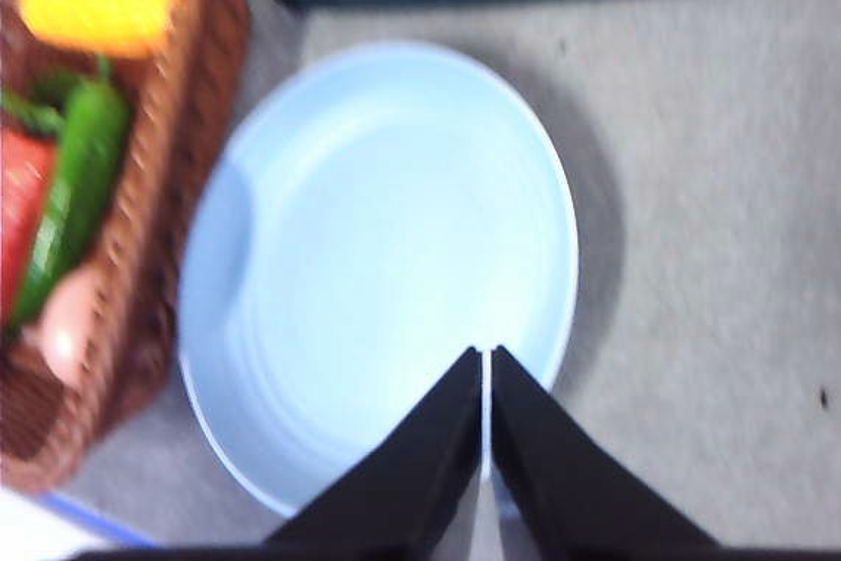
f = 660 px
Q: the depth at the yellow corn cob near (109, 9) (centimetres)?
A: 35.5 cm.
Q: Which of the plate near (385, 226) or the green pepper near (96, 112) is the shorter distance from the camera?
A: The plate.
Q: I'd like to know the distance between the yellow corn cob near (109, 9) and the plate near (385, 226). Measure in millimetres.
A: 198 mm.
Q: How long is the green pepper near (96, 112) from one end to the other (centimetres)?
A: 11.4 cm.
